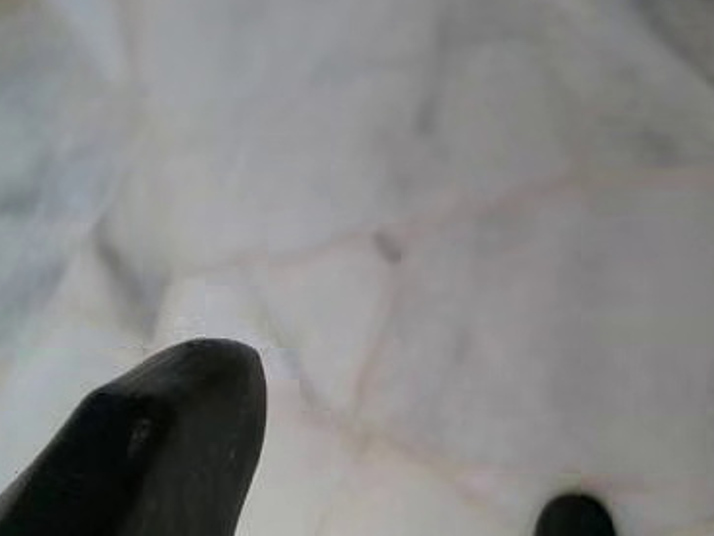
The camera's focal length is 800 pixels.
A straight line from the surface at x=225, y=368 to the pale floor at x=476, y=200 would be 65.1 centimetres long.
The distance separating the surface at x=276, y=81 and the surface at x=304, y=90 is roughly 3.0 centimetres.
From where the picture was taken, the surface at x=390, y=32 is about 81.2 centimetres away.
Between the surface at x=390, y=32 and the surface at x=580, y=474, the distance is 46.5 centimetres.
The surface at x=67, y=270 appears at a camera distance of 78.6 centimetres.
The depth of the surface at x=304, y=90 is 80.5 centimetres.
